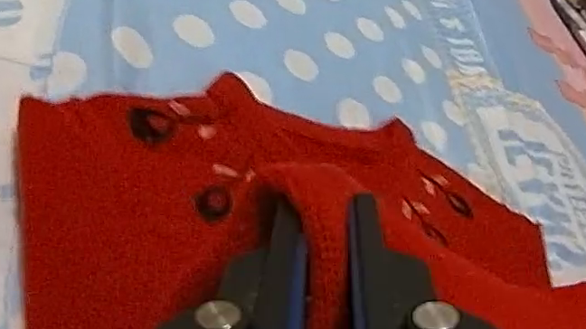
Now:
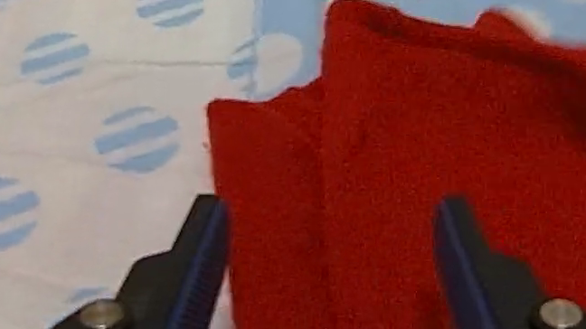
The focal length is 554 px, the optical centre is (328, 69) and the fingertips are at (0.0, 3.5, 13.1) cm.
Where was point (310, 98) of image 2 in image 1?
[92, 110]
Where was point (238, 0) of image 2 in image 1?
[47, 16]
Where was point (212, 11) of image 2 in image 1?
[26, 20]
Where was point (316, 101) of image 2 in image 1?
[95, 115]
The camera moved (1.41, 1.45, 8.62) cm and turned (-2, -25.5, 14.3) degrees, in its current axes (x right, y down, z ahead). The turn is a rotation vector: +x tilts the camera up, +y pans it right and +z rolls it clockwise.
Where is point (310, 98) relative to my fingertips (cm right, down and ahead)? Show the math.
Match in image 1: (92, 110)
Lens distortion: too large to triangulate
Estimated depth: about 20.0 cm
Right of the camera = (x - centre x) * depth / focal length = (310 - 328) * 20.0 / 554 = -0.6 cm
Down from the camera = (y - centre y) * depth / focal length = (98 - 69) * 20.0 / 554 = 1.0 cm
From the fingertips = (right, down, depth) - fingertips = (-0.6, 1.0, 20.0) - (0.0, 3.5, 13.1) = (-0.6, -2.5, 6.9) cm
Is that point where the fingertips would close? no
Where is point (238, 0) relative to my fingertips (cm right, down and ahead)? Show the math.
Match in image 1: (47, 16)
Lens distortion: too large to triangulate
Estimated depth: about 25.5 cm
Right of the camera = (x - centre x) * depth / focal length = (238 - 328) * 25.5 / 554 = -4.1 cm
Down from the camera = (y - centre y) * depth / focal length = (0 - 69) * 25.5 / 554 = -3.2 cm
From the fingertips = (right, down, depth) - fingertips = (-4.1, -3.2, 25.5) - (0.0, 3.5, 13.1) = (-4.1, -6.7, 12.4) cm
Is that point where the fingertips would close? no
